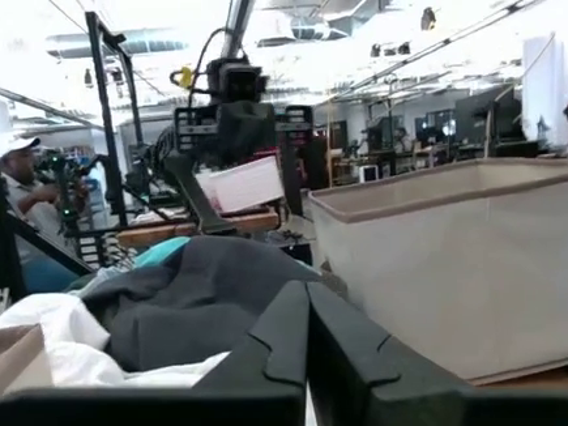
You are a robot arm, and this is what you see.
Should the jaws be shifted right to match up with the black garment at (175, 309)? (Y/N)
N.
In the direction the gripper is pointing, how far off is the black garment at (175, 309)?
Roughly 9.6in.
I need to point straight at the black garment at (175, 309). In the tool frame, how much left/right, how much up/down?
Left: 3.6in / down: 5.7in.
